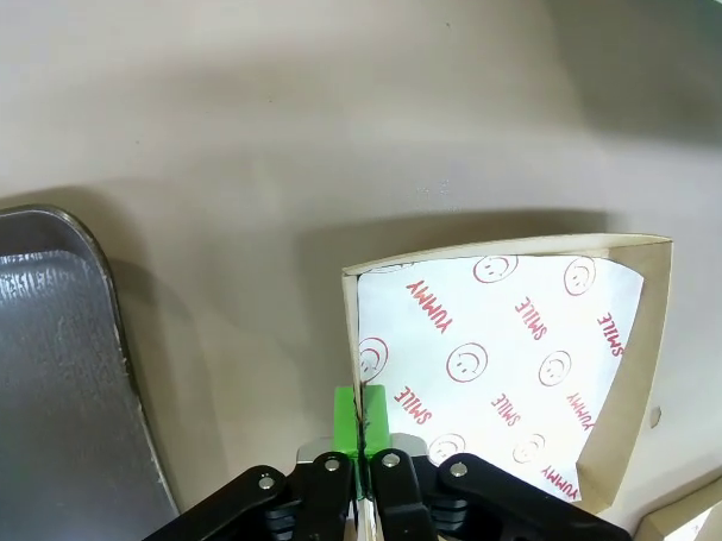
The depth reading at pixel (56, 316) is 14.7 cm.
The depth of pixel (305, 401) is 17.0 cm.
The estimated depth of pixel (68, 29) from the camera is 12.2 cm.
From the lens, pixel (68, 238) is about 13.1 cm away.
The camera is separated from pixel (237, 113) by 14.0 cm.
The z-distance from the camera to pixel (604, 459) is 17.6 cm.
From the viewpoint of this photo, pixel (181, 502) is 17.9 cm away.
